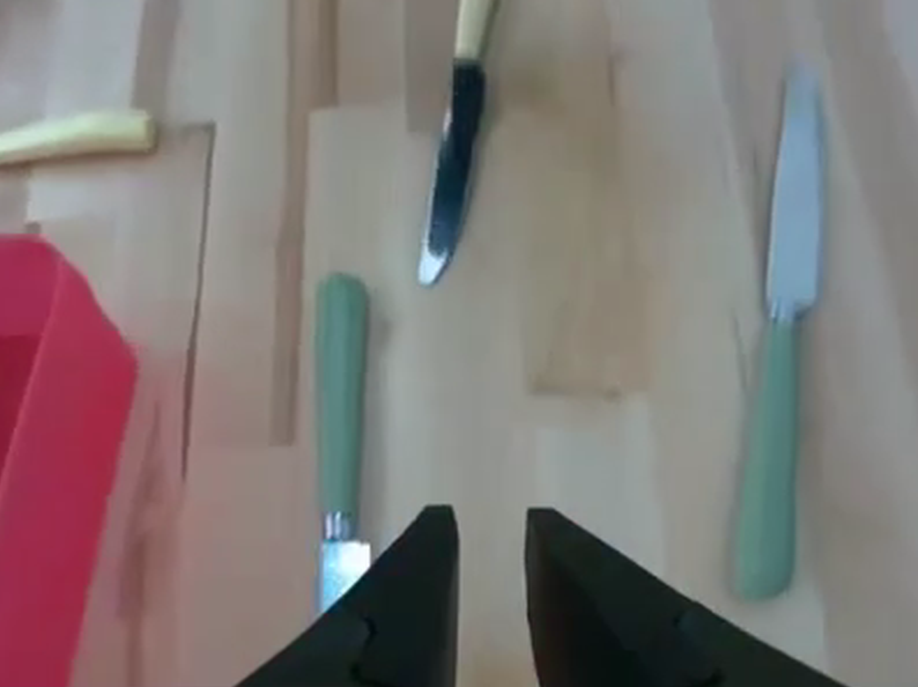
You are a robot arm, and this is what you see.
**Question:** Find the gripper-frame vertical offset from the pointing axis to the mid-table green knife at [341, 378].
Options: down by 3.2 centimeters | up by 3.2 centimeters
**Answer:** down by 3.2 centimeters

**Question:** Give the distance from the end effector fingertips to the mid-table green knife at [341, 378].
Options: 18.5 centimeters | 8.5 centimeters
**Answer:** 18.5 centimeters

